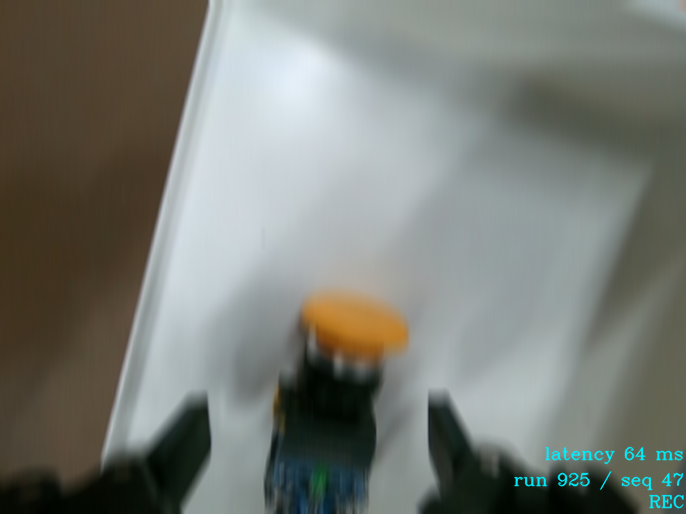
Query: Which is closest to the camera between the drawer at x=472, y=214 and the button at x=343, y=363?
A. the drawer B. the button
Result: B
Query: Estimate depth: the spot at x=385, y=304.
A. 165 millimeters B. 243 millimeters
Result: A
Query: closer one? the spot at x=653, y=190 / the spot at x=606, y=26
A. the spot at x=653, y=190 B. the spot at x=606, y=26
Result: B
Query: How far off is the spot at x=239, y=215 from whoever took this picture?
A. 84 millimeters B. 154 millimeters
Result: B
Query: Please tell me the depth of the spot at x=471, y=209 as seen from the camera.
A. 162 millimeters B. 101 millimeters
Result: A
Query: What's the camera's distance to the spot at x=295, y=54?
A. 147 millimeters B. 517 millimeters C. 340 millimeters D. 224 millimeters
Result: A
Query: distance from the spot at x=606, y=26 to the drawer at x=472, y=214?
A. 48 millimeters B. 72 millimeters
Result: B
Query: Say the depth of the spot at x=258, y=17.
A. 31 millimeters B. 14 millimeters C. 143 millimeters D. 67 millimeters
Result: C
